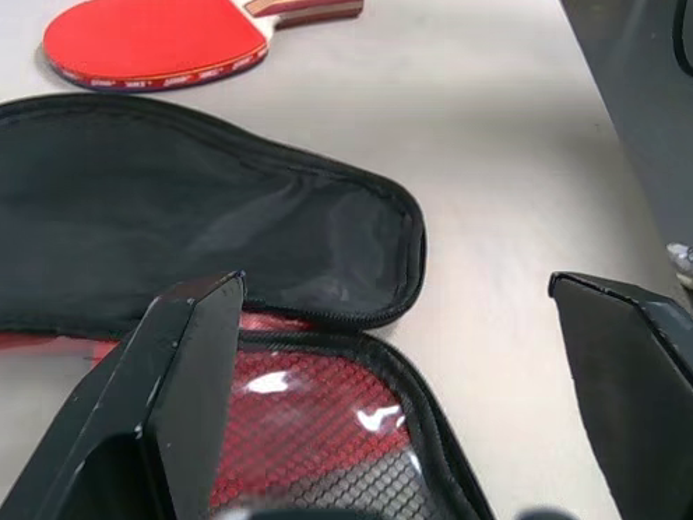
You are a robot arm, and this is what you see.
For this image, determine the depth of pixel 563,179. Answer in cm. about 31.8 centimetres
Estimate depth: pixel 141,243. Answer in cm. about 26.4 centimetres
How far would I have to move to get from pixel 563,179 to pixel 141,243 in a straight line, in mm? about 234 millimetres
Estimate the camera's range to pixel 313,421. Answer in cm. about 19.6 centimetres
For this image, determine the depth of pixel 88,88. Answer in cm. about 38.6 centimetres
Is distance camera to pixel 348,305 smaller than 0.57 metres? yes
